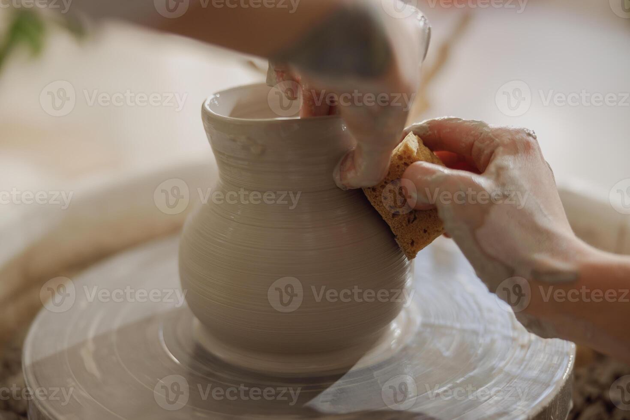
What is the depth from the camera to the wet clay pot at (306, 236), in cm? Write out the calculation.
Opposite edges: (265, 84), (267, 371)
Real size across the view: about 14.2 cm
Size in pixels = sqrt((267 - 265)^2 + (371 - 84)^2) = 287 px
Focal length: about 1350 px
Distance from the camera = focal length * real size / size in pixels = 1350 * 14.2 / 287 = 66.8 cm
